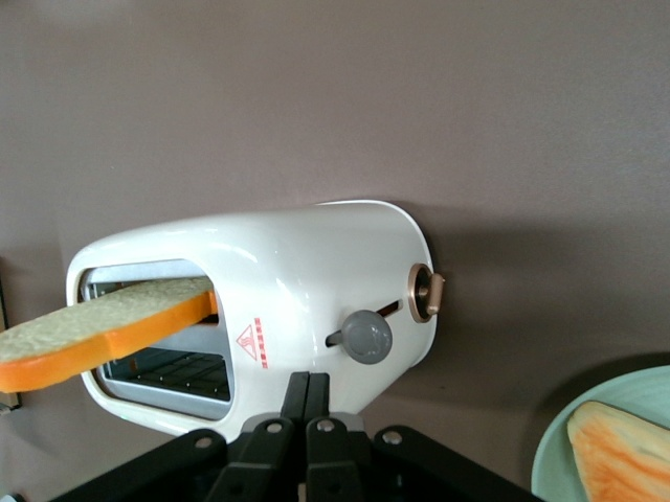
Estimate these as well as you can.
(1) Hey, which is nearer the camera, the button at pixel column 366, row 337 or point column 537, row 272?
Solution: The button at pixel column 366, row 337
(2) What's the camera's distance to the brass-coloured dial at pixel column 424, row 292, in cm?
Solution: 26.5 cm
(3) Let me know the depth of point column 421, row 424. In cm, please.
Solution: 32.4 cm
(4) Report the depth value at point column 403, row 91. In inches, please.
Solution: 11.9 in
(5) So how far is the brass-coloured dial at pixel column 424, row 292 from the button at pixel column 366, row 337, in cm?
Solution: 10.1 cm
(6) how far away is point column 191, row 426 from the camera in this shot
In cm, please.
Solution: 22.7 cm
